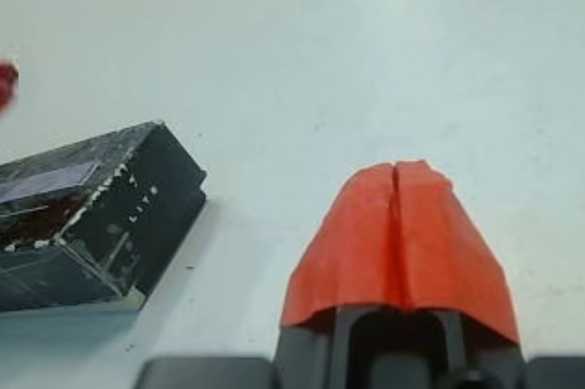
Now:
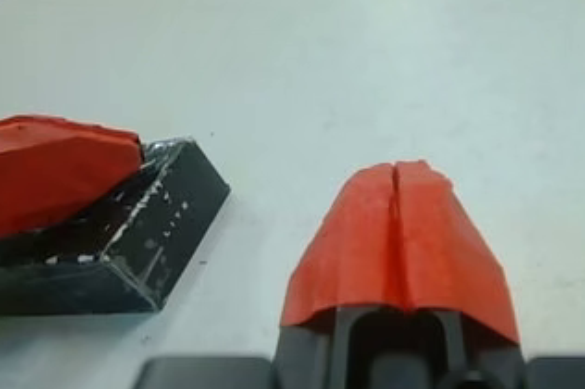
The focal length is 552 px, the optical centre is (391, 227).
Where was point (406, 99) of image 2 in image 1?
[397, 99]
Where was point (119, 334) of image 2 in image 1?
[100, 342]
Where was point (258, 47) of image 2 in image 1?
[248, 45]
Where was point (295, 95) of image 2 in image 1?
[285, 95]
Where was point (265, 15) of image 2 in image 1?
[256, 13]
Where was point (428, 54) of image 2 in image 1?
[419, 54]
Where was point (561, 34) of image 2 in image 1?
[554, 34]
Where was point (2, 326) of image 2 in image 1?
out of view
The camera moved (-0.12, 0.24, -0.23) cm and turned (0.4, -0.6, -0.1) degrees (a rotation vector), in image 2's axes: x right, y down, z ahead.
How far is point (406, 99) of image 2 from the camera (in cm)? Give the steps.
In image 1: (397, 99)
Lens distortion: small
Corrected for the turn = (397, 99) rotated by (-0.4, 0.6, 0.1) degrees = (403, 103)
Shift in y = 103 − 99 = 4 px, too small to triangulate
Depth ≈ 20.0 cm
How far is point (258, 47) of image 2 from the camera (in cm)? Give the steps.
In image 1: (248, 45)
Lens distortion: small
Corrected for the turn = (248, 45) rotated by (-0.4, 0.6, 0.1) degrees = (255, 49)
Shift in x = 255 − 258 = -3 px, too small to triangulate
Depth ≈ 29.2 cm
